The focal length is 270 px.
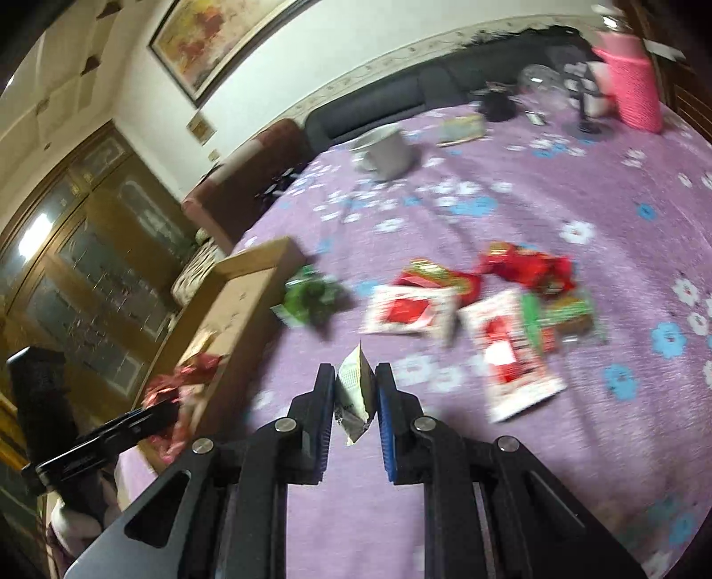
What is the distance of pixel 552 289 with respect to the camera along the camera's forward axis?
0.13 metres

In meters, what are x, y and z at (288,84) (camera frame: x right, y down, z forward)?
(-0.454, -1.463, 1.403)

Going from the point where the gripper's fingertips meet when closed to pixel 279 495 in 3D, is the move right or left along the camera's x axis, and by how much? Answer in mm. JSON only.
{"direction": "left", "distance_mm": 20}

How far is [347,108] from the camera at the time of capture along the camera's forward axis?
1.28 metres

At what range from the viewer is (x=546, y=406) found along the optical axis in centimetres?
10.8

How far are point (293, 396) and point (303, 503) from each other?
3.42 inches

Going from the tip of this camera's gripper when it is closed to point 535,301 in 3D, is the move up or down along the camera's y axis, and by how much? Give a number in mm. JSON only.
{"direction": "up", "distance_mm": 35}

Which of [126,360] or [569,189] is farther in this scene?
[126,360]

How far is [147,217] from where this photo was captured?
7.882ft

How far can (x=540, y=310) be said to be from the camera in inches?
4.94

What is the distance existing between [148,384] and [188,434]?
167mm

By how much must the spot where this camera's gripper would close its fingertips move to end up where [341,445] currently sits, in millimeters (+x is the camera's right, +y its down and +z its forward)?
(-10, 56, 28)

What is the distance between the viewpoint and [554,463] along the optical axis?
0.287 feet

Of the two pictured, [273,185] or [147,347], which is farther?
[147,347]

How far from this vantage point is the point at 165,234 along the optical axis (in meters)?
2.62

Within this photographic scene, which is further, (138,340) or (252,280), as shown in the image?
(138,340)

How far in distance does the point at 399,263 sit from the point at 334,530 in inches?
8.32

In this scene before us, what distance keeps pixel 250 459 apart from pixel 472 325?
0.13 metres

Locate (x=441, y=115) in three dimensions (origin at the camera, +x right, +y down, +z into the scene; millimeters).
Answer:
(174, -373, 443)

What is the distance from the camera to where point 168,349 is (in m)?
0.34

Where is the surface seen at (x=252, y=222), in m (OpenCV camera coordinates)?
(-0.572, -0.434, 1.418)

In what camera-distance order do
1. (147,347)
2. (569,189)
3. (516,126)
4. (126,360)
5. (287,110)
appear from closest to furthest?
(569,189) → (516,126) → (287,110) → (126,360) → (147,347)

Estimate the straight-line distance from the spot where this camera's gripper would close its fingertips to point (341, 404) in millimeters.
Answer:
24

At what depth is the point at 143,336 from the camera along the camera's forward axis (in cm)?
235.0

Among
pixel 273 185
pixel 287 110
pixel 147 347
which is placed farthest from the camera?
pixel 147 347

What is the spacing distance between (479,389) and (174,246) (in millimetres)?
3477

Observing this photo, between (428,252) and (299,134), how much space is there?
1.84 metres
